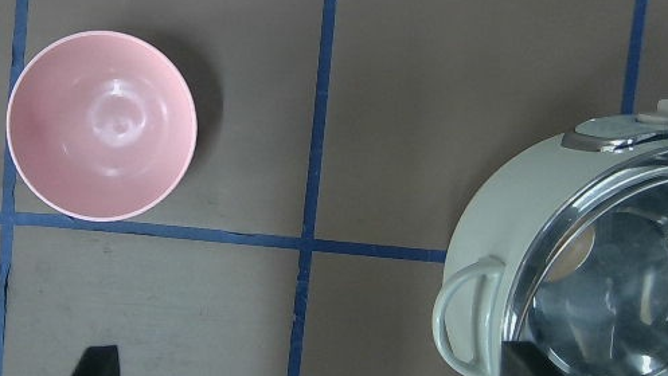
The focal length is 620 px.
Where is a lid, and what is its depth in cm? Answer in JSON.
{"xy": [597, 293], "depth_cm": 45.5}
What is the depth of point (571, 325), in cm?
45.5
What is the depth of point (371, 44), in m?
0.486
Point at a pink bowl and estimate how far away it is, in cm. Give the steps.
Position in the image: (101, 112)
Opposite edges: (101, 31), (101, 220)
Size in pixels = 220 - 31 = 189 px
Actual size ≈ 13.4 cm
Depth = focal length * actual size / size in pixels = 620 * 13.4 / 189 = 44.0 cm
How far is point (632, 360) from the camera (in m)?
0.451
